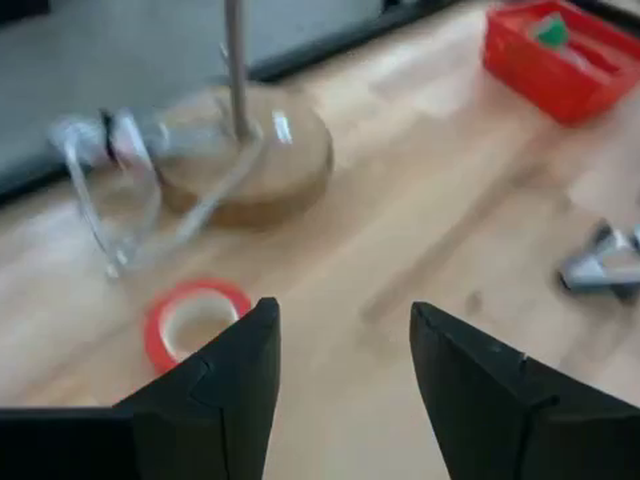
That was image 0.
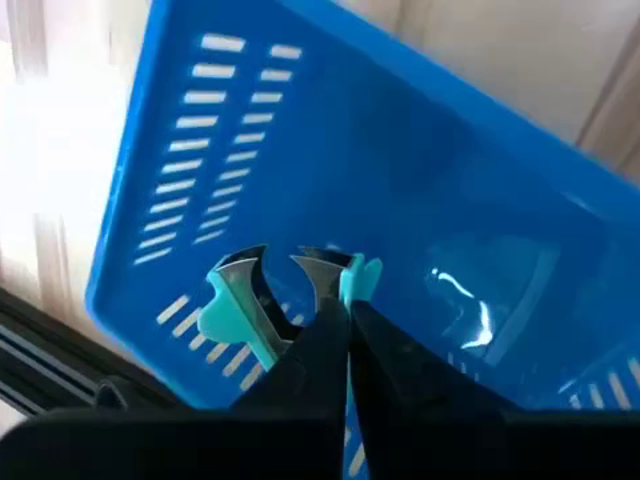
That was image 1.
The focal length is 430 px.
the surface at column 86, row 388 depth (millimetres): 234
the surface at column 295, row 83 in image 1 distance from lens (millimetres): 134
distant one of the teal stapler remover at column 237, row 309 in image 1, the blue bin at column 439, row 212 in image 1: blue bin
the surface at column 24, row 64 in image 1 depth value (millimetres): 183
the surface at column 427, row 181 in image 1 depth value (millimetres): 134
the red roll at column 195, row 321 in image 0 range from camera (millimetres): 268
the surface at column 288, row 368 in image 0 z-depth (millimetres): 257
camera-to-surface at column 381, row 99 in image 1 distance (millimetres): 130
